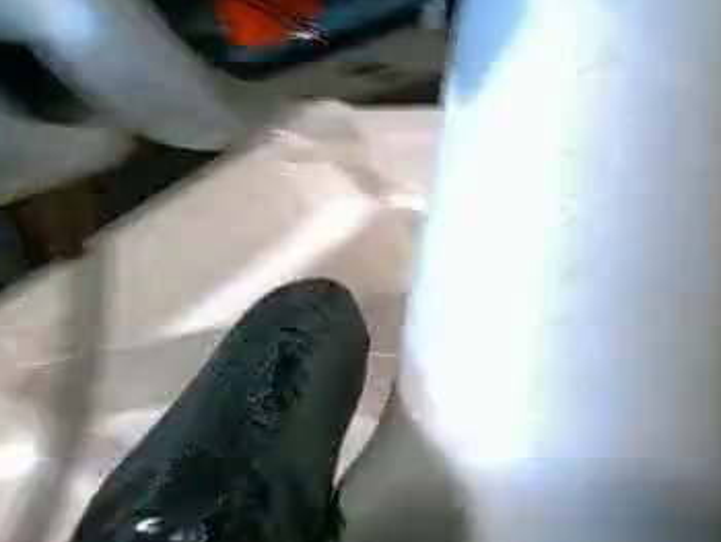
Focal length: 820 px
Measure the spot at pixel [654, 472] to the spot at pixel [536, 475], straight line. Report lengths in cm.
Answer: 1.1
Report the depth value at the spot at pixel [559, 417]. Report lengths in cm.
Answer: 7.6
How far from the camera would you say the spot at pixel [629, 227] is, in cm?
Answer: 7.6
